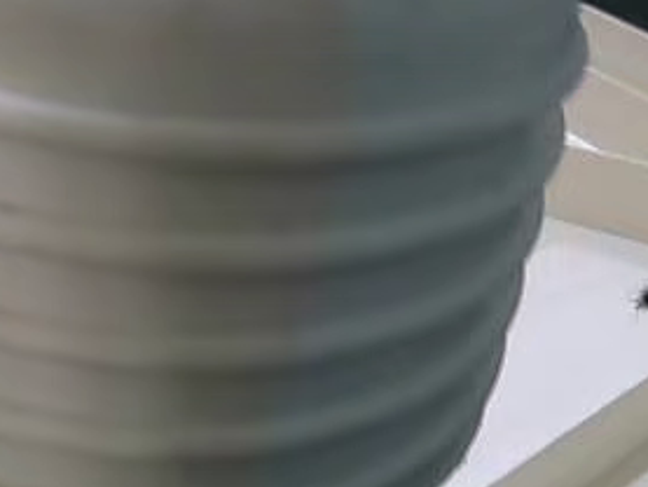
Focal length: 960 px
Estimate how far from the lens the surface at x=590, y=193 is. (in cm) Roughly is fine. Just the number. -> 36
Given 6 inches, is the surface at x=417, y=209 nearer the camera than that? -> yes
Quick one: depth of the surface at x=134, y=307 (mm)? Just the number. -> 60
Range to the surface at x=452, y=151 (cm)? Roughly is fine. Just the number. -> 6
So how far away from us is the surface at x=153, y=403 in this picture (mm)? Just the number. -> 62
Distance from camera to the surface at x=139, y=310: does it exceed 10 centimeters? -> no
